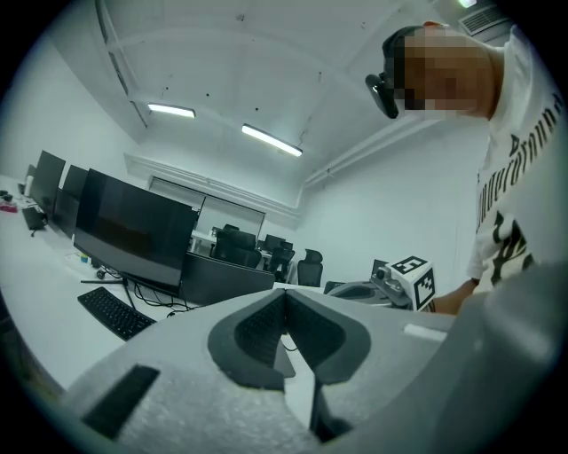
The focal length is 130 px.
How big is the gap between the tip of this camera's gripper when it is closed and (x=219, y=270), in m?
0.58

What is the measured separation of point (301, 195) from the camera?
362.6cm

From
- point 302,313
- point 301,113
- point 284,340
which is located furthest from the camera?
point 301,113

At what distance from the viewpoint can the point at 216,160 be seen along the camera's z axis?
3.08 metres

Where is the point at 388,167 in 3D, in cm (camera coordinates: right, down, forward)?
(162.2, -89.5, 168.9)

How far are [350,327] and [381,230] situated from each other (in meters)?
2.04

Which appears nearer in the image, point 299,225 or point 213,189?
point 213,189

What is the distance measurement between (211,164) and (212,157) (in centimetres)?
20.5

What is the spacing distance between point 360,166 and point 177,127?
15.507ft

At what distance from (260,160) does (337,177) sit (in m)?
2.05

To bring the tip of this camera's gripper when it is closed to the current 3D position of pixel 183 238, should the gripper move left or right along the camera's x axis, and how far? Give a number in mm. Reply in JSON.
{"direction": "left", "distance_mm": 376}

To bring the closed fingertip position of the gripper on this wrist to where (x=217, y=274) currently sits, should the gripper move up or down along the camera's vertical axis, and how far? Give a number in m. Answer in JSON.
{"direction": "down", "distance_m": 0.182}

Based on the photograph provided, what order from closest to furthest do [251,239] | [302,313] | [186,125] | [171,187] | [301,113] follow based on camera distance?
[302,313] < [251,239] < [301,113] < [186,125] < [171,187]

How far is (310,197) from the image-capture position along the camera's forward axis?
3784 millimetres

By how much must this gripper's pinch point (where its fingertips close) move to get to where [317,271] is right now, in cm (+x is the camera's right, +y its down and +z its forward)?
(45.4, 61.0, 167.2)

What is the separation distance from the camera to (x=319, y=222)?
304.0cm

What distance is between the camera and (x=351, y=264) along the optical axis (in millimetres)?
1923

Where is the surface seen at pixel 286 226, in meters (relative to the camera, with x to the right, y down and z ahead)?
(0.061, 0.065, 3.994)

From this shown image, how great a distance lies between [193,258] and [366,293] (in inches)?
25.62

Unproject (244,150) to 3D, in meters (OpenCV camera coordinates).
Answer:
(-1.070, -2.008, 3.278)

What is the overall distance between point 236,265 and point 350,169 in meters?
2.83

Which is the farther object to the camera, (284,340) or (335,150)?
(335,150)

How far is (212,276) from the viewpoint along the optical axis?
561 mm

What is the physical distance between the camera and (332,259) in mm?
2335

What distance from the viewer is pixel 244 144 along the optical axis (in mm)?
3088

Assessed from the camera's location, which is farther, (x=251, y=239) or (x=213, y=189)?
(x=213, y=189)

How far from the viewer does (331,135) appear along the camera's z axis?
2.35m
